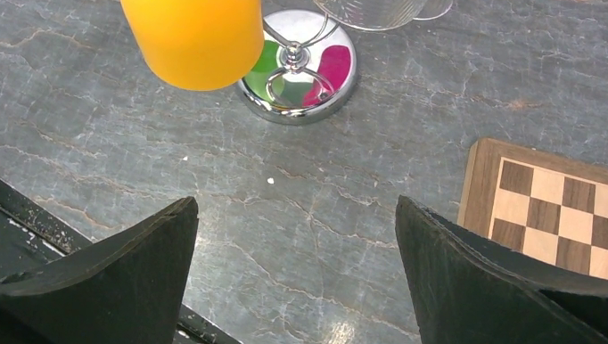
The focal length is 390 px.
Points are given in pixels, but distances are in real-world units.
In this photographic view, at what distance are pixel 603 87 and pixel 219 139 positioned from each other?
1.457 ft

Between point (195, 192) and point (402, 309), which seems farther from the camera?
point (195, 192)

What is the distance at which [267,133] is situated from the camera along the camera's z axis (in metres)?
0.429

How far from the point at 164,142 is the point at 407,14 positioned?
31.9 centimetres

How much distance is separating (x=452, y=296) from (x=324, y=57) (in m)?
0.376

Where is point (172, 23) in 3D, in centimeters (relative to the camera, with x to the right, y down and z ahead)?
(-6.7, -7.6, 19.2)

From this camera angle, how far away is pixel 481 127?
428 mm

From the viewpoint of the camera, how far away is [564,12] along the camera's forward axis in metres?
0.473

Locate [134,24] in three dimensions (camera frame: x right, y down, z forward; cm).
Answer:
(-9.4, -8.1, 20.8)

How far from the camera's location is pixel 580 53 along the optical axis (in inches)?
17.92

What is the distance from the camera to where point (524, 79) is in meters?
0.445

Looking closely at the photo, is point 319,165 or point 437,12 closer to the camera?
point 319,165

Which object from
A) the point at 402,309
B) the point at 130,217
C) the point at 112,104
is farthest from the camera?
the point at 112,104

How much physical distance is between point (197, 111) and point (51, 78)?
7.43 inches

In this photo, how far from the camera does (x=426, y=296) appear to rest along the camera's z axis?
115 mm

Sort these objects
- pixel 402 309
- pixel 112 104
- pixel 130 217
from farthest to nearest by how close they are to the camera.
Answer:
pixel 112 104
pixel 130 217
pixel 402 309

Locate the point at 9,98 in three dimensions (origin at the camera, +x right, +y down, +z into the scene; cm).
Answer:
(-35.1, -8.8, 44.7)

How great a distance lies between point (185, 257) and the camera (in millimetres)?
136

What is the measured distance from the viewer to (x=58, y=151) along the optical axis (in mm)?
426

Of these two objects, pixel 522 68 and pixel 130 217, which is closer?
pixel 130 217

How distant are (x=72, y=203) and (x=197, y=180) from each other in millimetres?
136

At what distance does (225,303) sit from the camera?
0.377 meters

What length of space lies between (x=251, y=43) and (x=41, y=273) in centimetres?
18.6
